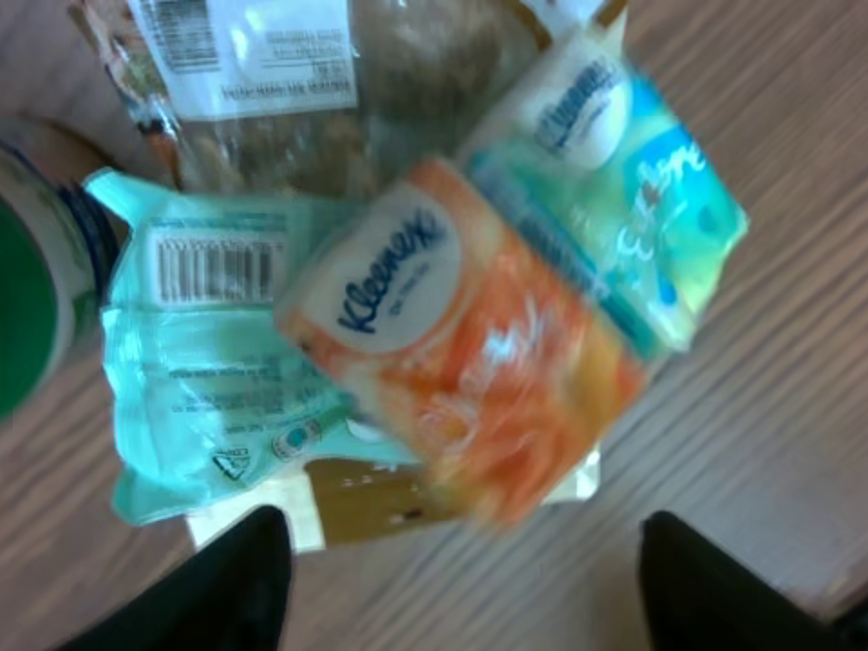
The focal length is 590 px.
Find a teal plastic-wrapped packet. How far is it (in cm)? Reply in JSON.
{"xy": [228, 409], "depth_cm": 13.6}
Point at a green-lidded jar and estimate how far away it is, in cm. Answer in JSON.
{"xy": [8, 237], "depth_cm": 11.1}
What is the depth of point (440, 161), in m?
0.12
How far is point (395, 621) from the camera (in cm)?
25.2
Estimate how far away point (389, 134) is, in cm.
15.3
